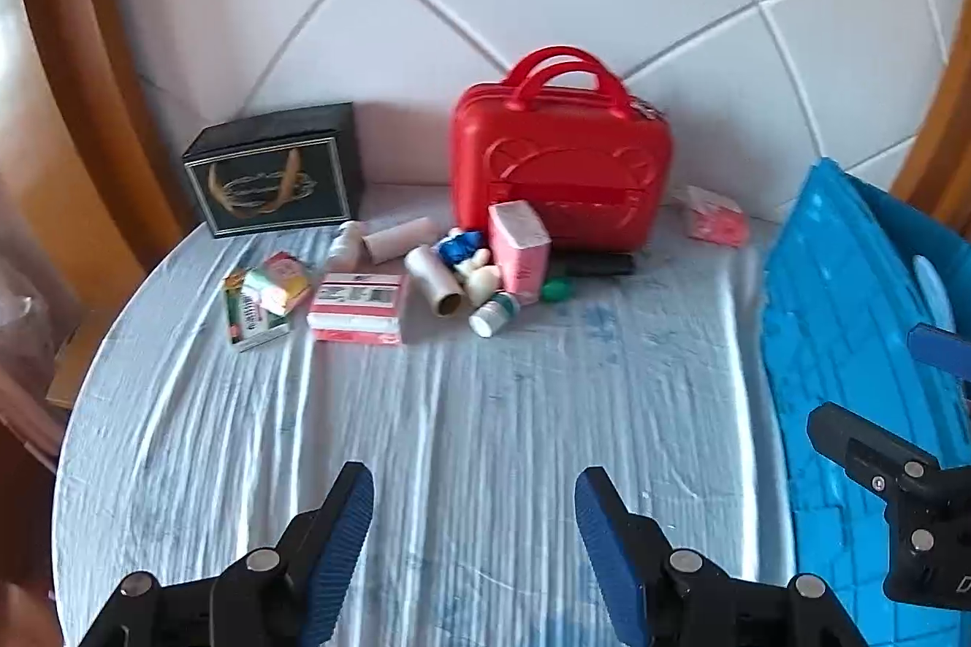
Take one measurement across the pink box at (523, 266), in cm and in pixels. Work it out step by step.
Actual span ≈ 13.8 cm
Opposite edges: (514, 201), (529, 304)
Apparent span = √((529 - 514)² + (304 - 201)²) = 104 px
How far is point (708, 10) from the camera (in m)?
0.459
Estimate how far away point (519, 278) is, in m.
0.554
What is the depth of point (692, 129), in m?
0.628
